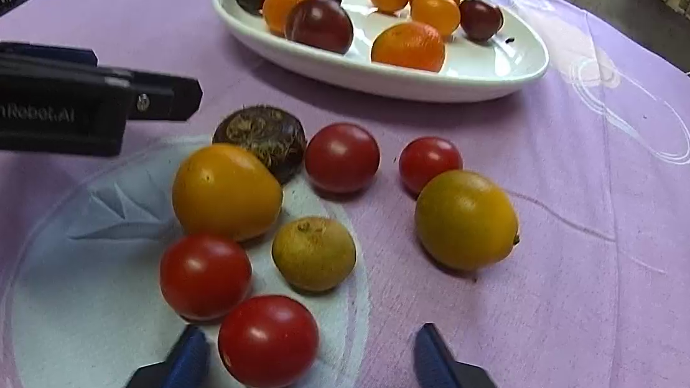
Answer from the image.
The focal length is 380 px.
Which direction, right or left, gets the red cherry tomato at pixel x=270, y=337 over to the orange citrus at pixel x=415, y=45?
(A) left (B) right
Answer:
(B)
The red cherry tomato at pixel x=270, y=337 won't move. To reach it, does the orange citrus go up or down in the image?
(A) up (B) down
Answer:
(B)
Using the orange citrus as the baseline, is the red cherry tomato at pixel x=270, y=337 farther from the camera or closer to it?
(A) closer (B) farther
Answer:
(A)
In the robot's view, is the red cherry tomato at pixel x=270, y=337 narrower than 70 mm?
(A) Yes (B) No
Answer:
(A)
